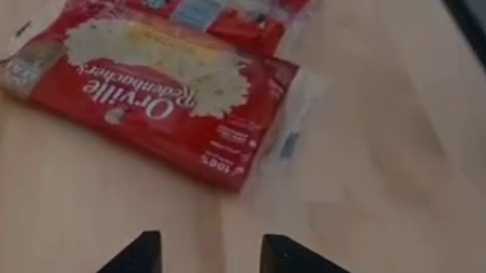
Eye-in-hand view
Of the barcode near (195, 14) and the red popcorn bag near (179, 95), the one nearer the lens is the red popcorn bag.
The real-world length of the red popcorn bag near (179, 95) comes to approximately 17 centimetres.
